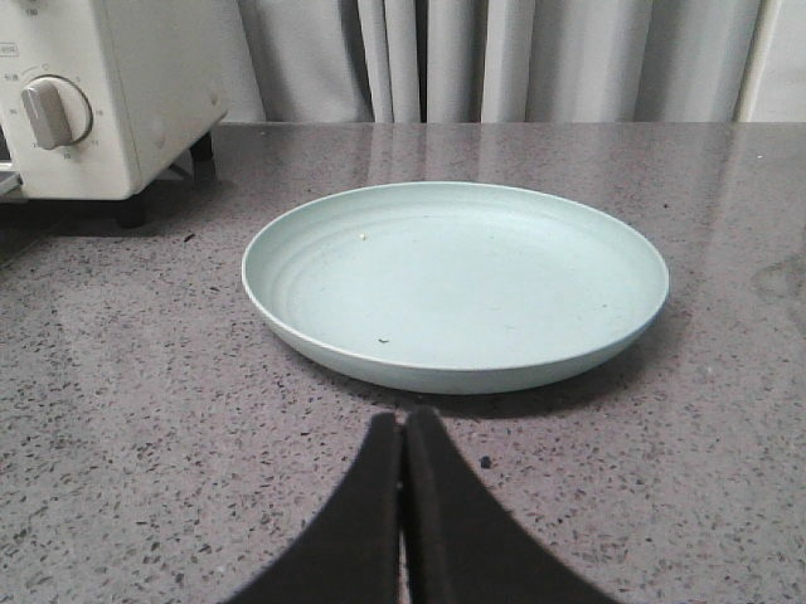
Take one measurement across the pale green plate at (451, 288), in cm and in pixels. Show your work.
Real size ≈ 18.4 cm
Opposite edges: (246, 288), (668, 288)
Size in the image = 668 - 246 = 422 px
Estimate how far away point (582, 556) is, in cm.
18.1
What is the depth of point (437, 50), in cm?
62.2
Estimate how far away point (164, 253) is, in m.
0.36
